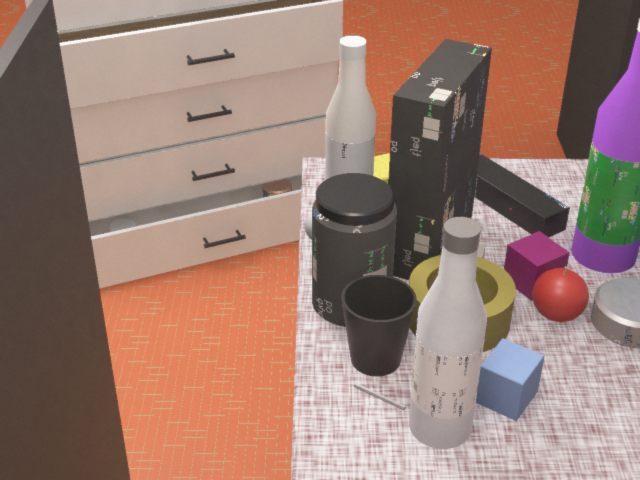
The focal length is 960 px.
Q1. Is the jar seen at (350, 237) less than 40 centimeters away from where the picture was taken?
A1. no

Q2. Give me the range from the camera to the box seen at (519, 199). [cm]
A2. approximately 118.0 centimeters

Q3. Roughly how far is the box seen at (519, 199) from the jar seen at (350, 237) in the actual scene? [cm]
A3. approximately 31.2 centimeters

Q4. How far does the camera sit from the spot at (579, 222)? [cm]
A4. approximately 111.5 centimeters

